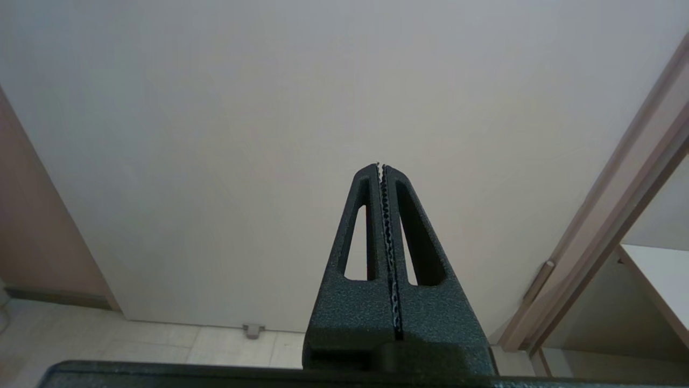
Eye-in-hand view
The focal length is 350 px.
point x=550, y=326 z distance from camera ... 29.0 inches.
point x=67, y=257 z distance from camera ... 30.6 inches.
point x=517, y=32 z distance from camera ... 16.3 inches.
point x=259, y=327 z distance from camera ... 32.7 inches.
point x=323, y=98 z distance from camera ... 19.0 inches.
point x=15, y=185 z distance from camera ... 26.0 inches.
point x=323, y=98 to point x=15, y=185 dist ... 25.4 inches.
